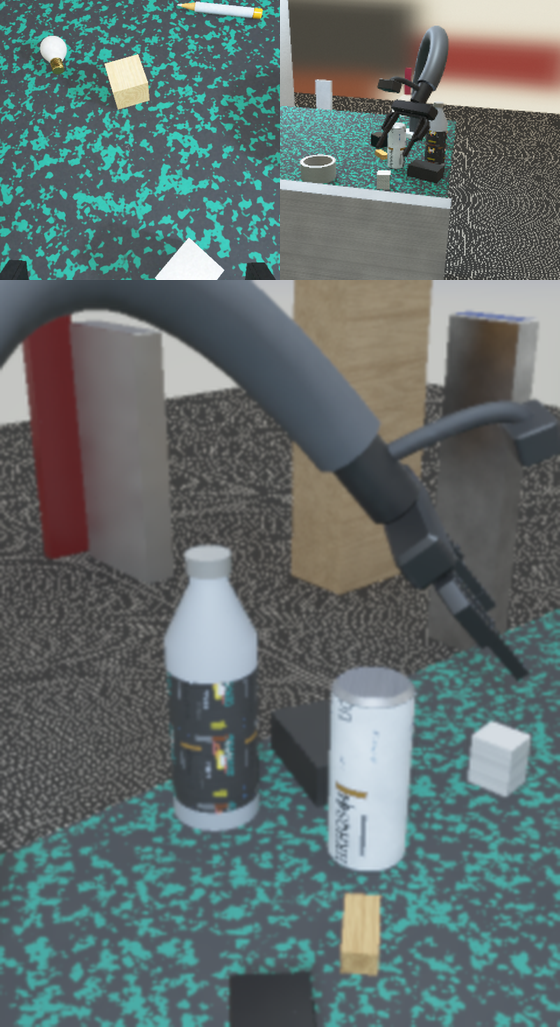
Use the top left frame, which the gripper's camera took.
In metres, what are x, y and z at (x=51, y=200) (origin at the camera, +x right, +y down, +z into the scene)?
(-0.076, 0.052, 0.262)

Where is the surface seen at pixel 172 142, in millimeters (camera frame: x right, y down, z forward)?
(29, 2, 274)

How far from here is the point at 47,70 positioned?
31.3 cm

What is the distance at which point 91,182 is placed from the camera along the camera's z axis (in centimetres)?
26.5

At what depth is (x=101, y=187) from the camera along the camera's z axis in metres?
0.263

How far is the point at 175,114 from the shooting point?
0.284 meters

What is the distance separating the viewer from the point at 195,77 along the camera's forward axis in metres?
0.297

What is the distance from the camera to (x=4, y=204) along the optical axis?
0.264m

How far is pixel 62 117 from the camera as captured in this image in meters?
0.291

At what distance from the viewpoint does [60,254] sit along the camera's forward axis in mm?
245

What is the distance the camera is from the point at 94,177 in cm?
26.7
